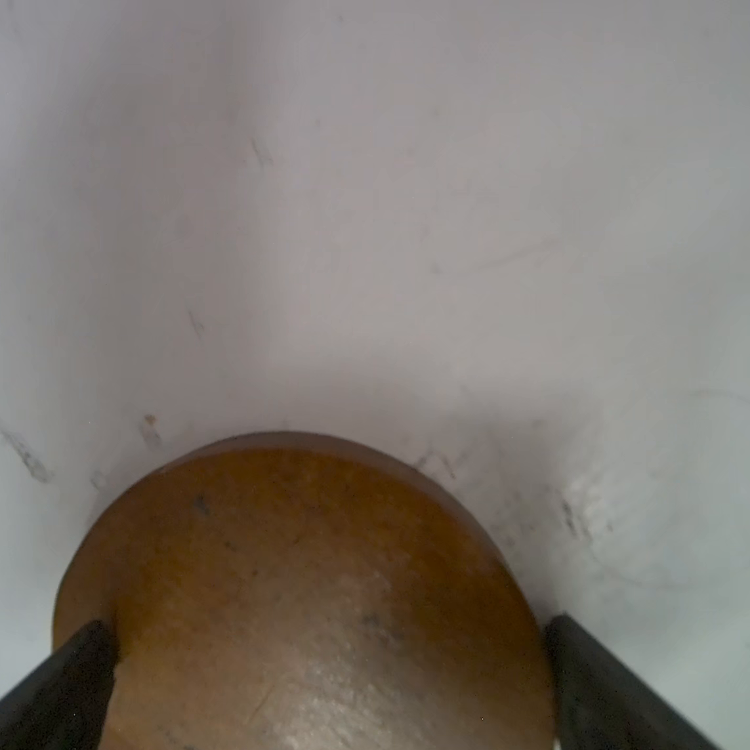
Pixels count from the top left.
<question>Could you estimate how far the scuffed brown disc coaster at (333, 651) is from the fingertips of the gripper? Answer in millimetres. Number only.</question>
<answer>7</answer>
